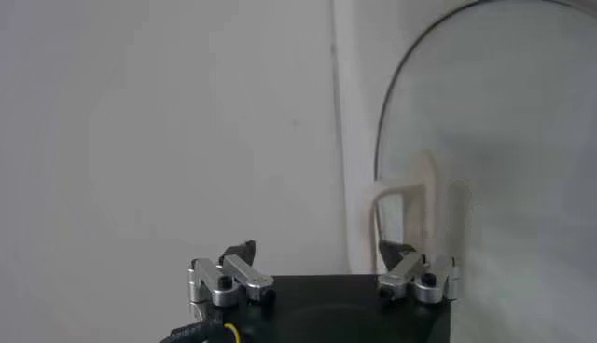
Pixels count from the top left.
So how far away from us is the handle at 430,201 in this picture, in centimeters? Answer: Maybe 24.7 cm.
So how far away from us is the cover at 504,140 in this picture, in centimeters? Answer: Maybe 16.4 cm.
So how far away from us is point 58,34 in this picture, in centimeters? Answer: Maybe 40.5 cm.
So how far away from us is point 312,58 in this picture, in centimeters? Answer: Maybe 46.9 cm.
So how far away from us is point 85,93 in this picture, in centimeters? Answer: Maybe 42.5 cm.
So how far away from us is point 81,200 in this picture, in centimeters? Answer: Maybe 45.1 cm.
